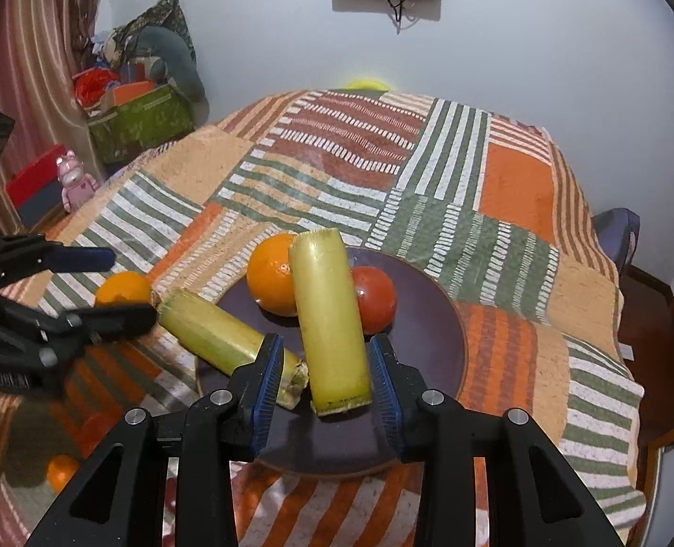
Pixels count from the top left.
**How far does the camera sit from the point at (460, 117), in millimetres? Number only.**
412

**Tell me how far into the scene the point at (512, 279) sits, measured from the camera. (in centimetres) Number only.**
27.6

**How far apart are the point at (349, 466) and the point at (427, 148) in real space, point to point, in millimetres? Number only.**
396

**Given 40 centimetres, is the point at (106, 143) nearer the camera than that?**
Nope.

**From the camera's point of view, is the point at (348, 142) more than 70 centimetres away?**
Nope.

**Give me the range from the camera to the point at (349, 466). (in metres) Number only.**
0.138

